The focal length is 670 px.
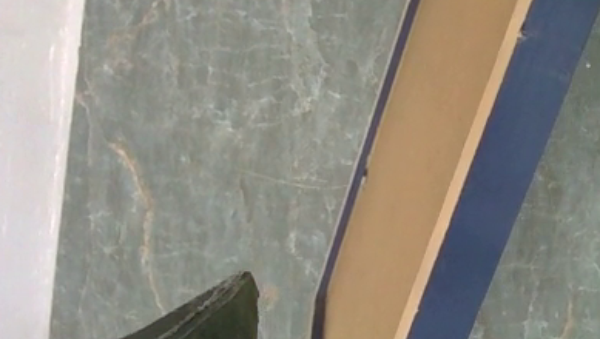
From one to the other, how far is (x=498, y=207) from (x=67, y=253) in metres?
0.641

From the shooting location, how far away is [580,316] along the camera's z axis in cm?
45.1

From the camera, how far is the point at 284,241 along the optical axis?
0.595m

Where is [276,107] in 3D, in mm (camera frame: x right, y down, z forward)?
(-17, -52, 586)

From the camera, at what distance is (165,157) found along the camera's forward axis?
663mm

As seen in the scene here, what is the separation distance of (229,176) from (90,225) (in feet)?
0.616

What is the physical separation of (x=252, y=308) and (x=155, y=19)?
0.545 m

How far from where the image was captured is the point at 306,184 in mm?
577

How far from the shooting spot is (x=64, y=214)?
0.749 metres

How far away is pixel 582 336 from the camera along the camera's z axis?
45.1cm

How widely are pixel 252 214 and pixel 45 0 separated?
11.17 inches

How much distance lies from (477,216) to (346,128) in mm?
364

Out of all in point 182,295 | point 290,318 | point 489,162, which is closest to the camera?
point 489,162

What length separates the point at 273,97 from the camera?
587 millimetres

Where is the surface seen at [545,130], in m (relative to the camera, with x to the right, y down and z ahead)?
(0.069, -0.011, 0.181)

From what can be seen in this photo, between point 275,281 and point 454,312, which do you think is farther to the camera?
point 275,281

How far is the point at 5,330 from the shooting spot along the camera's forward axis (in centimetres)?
75.7

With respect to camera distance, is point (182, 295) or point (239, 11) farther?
point (182, 295)

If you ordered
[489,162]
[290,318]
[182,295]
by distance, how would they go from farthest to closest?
[182,295]
[290,318]
[489,162]

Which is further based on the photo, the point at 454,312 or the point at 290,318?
the point at 290,318

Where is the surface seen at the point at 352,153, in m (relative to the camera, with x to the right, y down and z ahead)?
(0.044, -0.013, 0.548)

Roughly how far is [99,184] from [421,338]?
56.5cm

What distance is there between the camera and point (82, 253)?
29.13 inches
